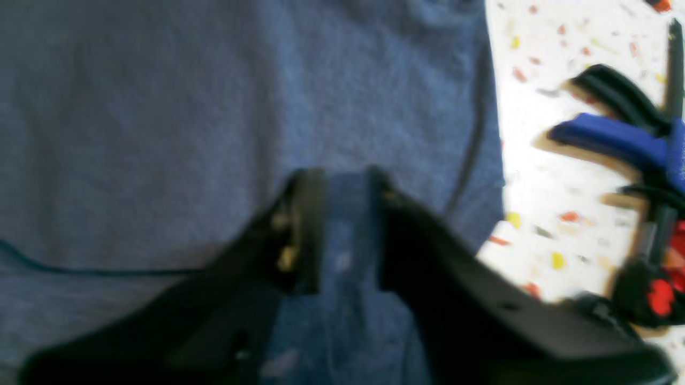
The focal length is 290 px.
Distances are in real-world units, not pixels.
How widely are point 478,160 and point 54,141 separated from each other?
0.819 ft

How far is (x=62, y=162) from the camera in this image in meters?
0.154

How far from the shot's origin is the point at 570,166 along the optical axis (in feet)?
0.686

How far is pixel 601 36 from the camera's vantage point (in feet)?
0.776

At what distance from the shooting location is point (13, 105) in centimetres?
15.5

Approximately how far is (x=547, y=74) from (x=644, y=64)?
0.314 feet

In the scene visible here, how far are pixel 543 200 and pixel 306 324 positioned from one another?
0.580 ft

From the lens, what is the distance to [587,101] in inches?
8.68

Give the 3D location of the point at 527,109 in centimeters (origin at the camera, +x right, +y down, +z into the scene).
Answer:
(13.4, -6.1, 21.4)

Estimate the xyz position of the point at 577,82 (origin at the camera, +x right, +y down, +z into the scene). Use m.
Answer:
(0.177, -0.084, 0.221)

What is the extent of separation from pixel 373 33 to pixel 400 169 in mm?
98

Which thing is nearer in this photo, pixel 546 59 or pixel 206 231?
pixel 206 231

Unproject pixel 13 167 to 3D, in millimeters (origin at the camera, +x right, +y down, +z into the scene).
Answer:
(-174, -13, 151)

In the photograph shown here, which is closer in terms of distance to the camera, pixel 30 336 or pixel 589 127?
pixel 30 336

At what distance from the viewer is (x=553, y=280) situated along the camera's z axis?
0.191 metres

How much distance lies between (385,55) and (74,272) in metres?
0.221

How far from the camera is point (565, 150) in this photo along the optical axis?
0.694 ft

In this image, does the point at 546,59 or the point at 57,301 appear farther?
the point at 546,59

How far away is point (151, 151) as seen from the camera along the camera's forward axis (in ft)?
0.539

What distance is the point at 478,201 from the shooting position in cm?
19.3

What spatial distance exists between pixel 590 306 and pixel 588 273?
28 mm
